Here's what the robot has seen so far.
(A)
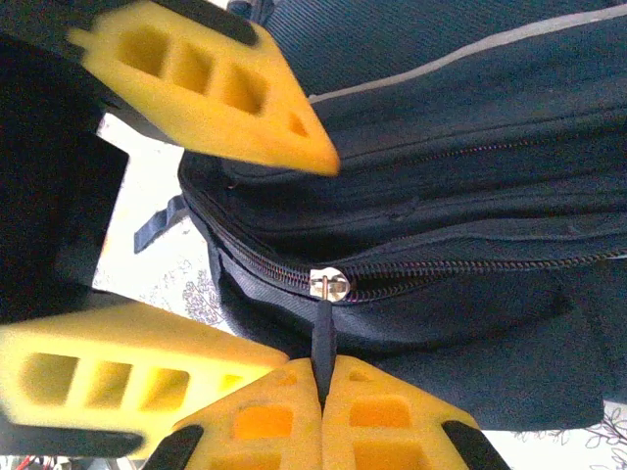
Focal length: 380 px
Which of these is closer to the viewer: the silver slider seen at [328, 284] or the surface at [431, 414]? The surface at [431, 414]
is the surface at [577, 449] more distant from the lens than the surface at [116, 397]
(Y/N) Y
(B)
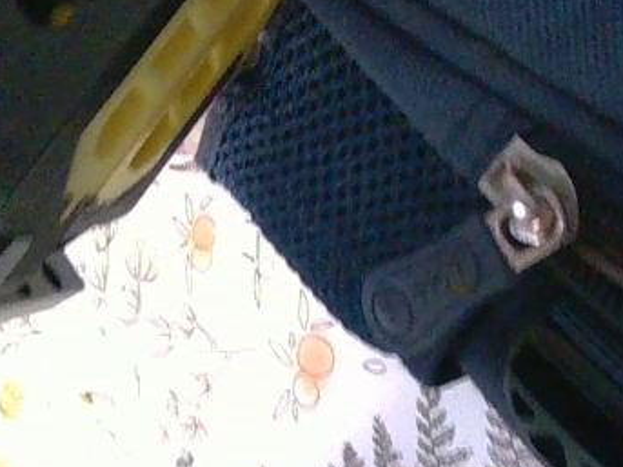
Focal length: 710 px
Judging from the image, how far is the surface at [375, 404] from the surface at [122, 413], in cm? ~10.8 cm
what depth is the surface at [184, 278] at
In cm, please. ~22.7 cm
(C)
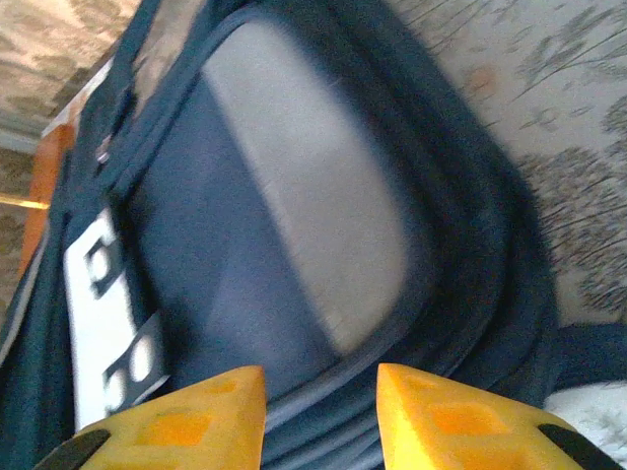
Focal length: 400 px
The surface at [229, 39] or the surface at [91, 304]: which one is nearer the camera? The surface at [229, 39]
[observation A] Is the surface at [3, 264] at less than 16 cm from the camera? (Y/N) Y
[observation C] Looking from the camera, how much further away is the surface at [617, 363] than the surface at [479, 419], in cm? ~6.2 cm
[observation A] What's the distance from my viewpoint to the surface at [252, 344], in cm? ~10.6 cm
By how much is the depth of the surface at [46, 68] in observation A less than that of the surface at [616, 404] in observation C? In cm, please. 4.2 cm
